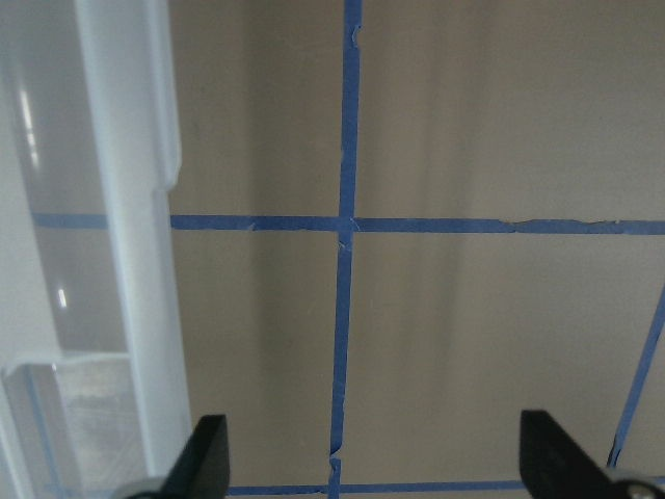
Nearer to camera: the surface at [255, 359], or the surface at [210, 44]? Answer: surface at [210, 44]
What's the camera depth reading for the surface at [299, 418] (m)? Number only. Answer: 0.381
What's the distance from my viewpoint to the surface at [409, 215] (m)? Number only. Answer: 0.321
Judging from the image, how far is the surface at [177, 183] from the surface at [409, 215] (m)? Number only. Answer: 0.151
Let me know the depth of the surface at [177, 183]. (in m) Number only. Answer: 0.304
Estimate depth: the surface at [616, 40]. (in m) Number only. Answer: 0.286
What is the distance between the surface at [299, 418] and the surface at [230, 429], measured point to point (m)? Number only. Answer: 0.056
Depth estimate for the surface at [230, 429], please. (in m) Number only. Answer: 0.382
